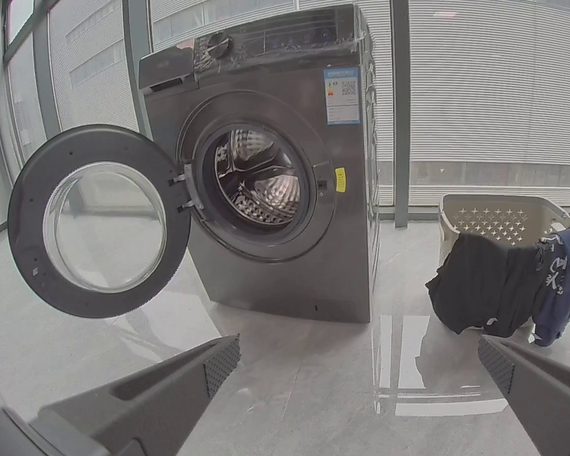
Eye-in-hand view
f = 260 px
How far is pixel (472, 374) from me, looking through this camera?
0.506 meters, roughly.

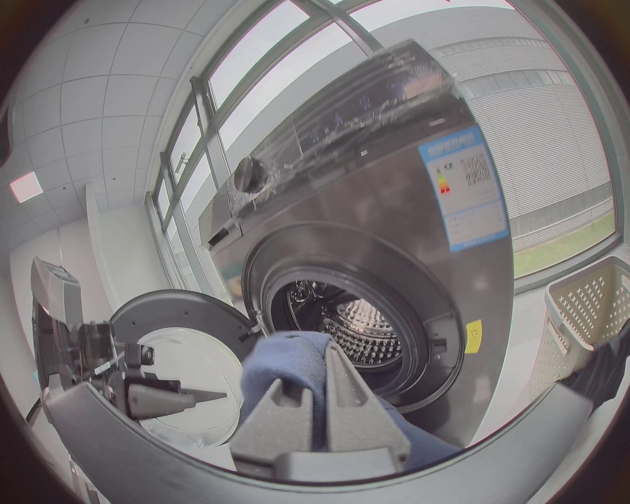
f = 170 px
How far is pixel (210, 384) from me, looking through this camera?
0.270 meters, roughly.

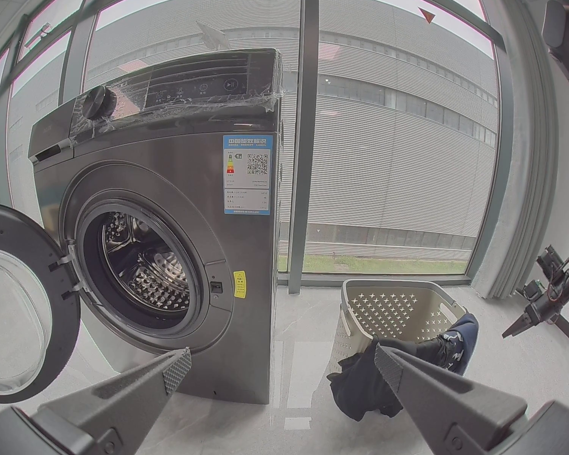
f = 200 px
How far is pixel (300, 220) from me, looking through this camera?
0.950 meters, roughly.

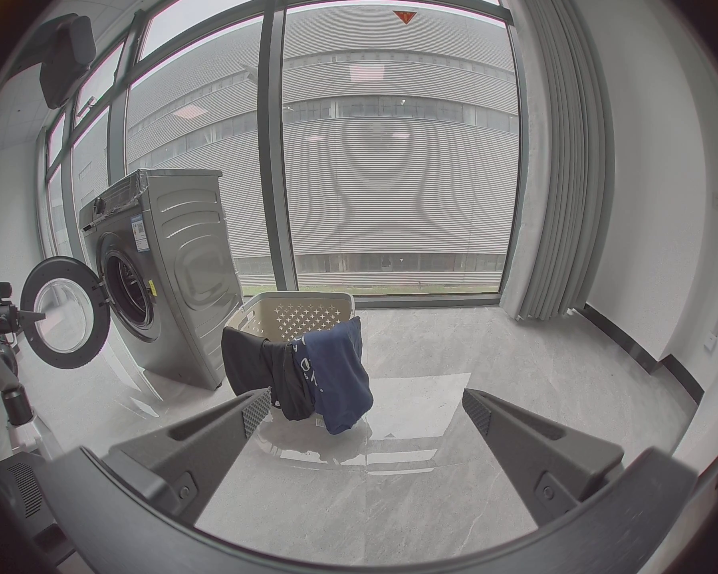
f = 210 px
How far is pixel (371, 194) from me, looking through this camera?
1.098 meters, roughly.

